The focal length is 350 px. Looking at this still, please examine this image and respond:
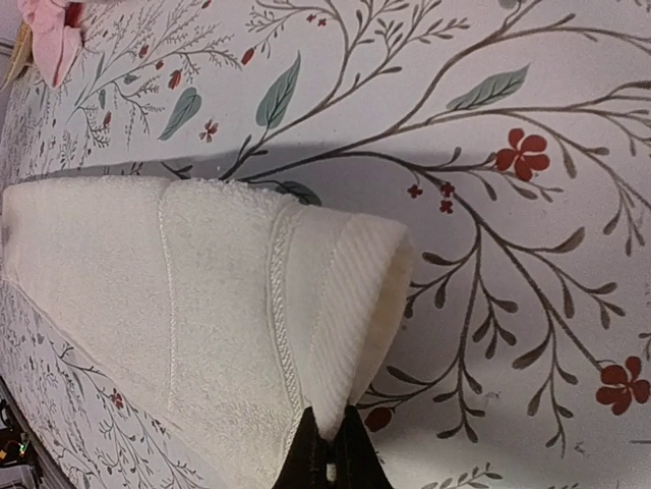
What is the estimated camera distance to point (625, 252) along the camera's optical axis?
0.07 m

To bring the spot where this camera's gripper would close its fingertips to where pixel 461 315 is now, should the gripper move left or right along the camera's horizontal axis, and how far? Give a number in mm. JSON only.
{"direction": "right", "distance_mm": 38}

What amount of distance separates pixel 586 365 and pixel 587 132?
67mm

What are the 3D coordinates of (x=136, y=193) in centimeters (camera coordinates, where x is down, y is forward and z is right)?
(-2.6, 16.1, -9.9)

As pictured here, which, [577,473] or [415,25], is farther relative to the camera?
[415,25]

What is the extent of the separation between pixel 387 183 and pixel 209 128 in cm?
8.7

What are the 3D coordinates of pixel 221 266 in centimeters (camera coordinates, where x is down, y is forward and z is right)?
(0.9, 13.3, -4.2)

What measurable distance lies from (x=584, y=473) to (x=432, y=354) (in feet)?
0.22

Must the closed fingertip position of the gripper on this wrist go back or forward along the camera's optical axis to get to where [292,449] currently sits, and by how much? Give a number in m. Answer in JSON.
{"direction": "back", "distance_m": 0.024}

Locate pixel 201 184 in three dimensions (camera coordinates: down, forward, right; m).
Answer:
(-0.024, 0.138, -0.053)

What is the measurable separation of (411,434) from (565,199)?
0.09 m

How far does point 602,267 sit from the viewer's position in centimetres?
7.5

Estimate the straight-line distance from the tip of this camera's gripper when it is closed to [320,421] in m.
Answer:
0.01

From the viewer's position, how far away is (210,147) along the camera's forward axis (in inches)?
5.61

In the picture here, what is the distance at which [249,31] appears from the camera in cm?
13.6

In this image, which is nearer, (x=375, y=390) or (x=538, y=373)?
(x=538, y=373)

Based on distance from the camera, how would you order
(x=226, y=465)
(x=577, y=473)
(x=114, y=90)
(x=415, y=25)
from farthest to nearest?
(x=114, y=90), (x=226, y=465), (x=415, y=25), (x=577, y=473)

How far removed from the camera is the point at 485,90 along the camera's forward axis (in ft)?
0.30

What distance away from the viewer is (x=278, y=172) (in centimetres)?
12.5

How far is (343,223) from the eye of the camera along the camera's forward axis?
0.11 meters

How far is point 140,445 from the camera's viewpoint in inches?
6.80

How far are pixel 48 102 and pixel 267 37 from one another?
13.06 inches

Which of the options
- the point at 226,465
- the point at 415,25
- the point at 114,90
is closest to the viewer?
the point at 415,25

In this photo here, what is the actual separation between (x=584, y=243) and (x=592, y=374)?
38 mm

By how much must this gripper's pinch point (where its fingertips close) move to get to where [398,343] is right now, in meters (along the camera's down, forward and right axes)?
(-0.021, 0.010, 0.021)

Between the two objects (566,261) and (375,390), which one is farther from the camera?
(375,390)

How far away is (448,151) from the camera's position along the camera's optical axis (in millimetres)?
97
